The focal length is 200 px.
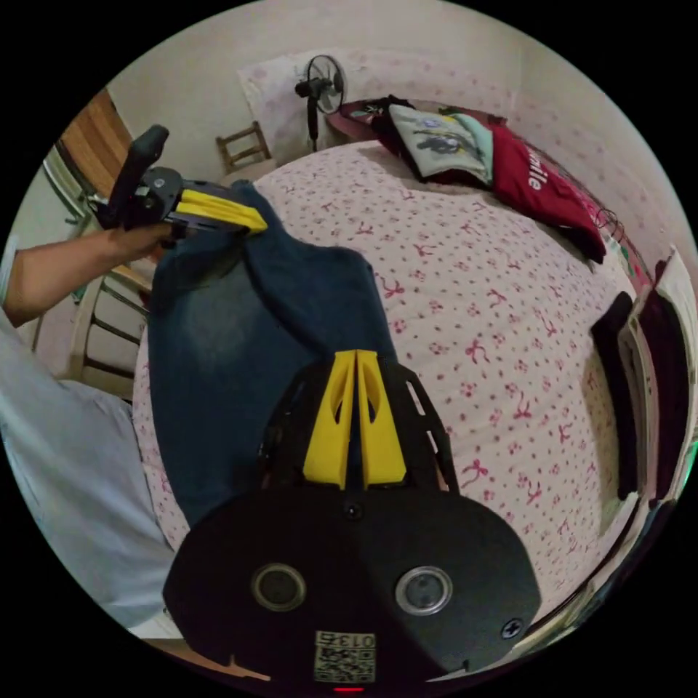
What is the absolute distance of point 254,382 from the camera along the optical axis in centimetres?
18.6

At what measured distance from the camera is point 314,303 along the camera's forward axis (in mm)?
210

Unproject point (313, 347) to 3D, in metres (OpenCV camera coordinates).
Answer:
(-0.035, -0.007, 0.192)

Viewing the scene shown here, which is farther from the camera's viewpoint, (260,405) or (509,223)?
(509,223)

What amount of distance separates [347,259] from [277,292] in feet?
0.304

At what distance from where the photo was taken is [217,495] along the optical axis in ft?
0.478

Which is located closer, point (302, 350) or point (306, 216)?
point (302, 350)

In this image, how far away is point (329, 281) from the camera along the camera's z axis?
22.0 cm

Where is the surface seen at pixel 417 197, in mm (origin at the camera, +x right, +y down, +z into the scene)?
(123, -285, 294)

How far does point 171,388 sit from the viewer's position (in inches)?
7.80

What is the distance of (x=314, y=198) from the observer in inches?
12.21

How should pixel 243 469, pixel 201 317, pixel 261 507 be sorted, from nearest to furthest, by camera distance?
pixel 261 507
pixel 243 469
pixel 201 317

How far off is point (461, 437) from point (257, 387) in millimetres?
209

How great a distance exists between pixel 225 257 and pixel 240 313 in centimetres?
12.0

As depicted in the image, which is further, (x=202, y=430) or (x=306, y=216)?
(x=306, y=216)

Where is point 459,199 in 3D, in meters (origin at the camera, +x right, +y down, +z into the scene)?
(0.210, -0.296, 0.289)

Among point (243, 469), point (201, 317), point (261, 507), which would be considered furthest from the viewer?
point (201, 317)

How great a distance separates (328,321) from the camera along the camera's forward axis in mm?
200

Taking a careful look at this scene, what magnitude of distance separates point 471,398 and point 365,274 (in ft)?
0.579

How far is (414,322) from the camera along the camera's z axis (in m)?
0.220

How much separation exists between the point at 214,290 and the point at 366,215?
258 millimetres

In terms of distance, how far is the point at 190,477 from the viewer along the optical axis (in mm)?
152

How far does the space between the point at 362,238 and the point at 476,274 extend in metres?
0.168
